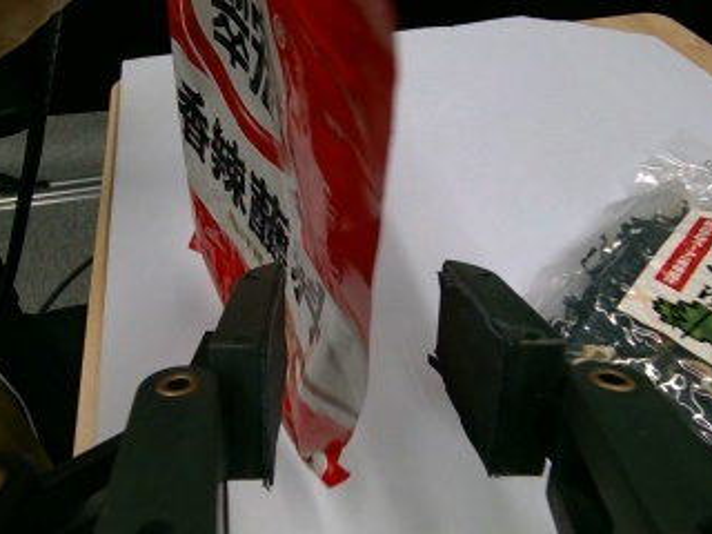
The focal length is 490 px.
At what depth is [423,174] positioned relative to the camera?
34.3cm

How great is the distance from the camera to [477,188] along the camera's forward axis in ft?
1.104

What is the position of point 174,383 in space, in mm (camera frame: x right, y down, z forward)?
(-26, 17, 67)

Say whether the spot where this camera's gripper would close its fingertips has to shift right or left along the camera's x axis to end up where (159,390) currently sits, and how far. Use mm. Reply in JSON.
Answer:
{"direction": "left", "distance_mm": 28}

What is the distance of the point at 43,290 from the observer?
106.4 cm

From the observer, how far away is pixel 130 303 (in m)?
0.267

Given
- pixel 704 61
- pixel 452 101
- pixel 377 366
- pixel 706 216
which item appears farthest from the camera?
pixel 704 61

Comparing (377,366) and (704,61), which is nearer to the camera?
(377,366)

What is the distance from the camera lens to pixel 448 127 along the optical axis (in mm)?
380

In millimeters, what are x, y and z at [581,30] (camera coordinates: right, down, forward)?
(223, -235, 494)

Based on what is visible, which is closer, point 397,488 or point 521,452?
point 521,452

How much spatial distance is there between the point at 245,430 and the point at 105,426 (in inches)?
7.49

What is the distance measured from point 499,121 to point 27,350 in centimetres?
39.2

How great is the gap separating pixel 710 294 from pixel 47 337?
41.8 cm

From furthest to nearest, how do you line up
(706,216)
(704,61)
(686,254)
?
(704,61), (706,216), (686,254)

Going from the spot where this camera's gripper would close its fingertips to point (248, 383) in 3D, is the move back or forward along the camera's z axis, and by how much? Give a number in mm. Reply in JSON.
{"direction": "back", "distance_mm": 43}

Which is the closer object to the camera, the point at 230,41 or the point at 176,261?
the point at 230,41

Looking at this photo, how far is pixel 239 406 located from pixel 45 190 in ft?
4.805

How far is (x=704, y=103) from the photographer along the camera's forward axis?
0.413 meters

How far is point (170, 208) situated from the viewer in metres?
0.314

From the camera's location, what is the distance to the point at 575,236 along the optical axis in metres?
0.312

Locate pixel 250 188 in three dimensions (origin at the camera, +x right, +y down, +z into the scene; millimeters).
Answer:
(-35, -26, 157)

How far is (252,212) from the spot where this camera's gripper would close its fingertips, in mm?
65

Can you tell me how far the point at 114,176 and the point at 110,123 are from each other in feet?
0.243

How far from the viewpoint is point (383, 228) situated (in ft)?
1.041

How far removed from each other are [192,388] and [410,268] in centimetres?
23.2

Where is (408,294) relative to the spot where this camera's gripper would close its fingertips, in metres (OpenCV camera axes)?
(0.028, 0.009, 0.165)
